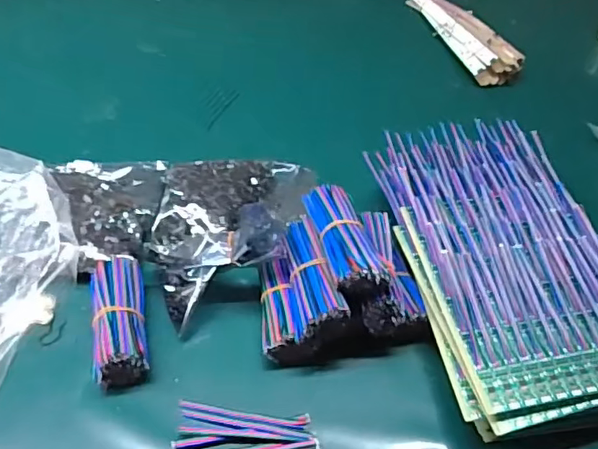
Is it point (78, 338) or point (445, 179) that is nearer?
point (78, 338)

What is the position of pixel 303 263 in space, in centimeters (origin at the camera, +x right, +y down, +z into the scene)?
(0.4, 3.2, 43.1)

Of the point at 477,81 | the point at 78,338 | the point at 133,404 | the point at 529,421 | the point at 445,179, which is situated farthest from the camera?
the point at 477,81

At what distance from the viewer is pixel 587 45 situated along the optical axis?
0.901 m

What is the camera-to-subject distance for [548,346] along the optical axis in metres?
0.394

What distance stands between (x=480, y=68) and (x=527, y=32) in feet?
0.733

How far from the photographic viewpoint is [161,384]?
0.418 meters

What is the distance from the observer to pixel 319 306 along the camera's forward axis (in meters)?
0.401

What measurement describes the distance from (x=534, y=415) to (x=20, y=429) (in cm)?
36.8

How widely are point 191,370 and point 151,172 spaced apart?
0.249m

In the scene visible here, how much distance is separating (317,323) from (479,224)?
0.178 metres

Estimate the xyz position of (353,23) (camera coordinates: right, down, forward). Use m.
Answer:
(0.092, -0.336, 0.894)

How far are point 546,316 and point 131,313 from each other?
0.327 metres

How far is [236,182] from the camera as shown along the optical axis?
0.544 m

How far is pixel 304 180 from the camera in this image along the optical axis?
577mm

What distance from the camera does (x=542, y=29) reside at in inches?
35.41

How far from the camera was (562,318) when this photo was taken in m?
0.409

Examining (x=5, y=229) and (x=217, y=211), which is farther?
(x=217, y=211)

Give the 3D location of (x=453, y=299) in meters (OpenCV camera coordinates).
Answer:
(0.122, 0.059, 0.418)

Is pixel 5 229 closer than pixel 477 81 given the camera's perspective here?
Yes

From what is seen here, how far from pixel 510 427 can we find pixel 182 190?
350 mm

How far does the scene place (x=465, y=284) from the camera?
1.389 ft

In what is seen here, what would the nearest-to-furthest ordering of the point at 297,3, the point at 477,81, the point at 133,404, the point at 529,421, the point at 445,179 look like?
the point at 529,421
the point at 133,404
the point at 445,179
the point at 477,81
the point at 297,3
